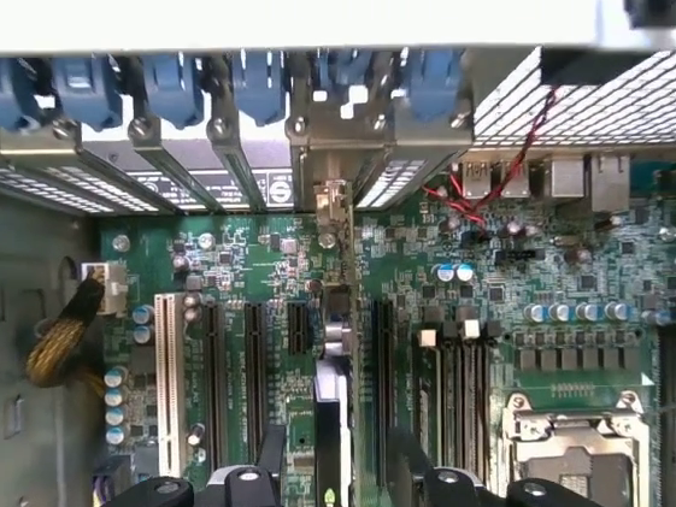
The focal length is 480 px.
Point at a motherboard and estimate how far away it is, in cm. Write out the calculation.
Pixel: (500, 337)
Endpoints: (108, 409), (658, 349)
Apparent span = √((658 − 108)² + (409 − 349)²) = 553 px
Real span ≈ 27.0 cm
Distance = focal length × real span ÷ apparent span = 480 × 27.0 ÷ 553 = 23.4 cm
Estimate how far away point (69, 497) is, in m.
0.208
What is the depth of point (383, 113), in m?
0.121
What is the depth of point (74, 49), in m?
0.081
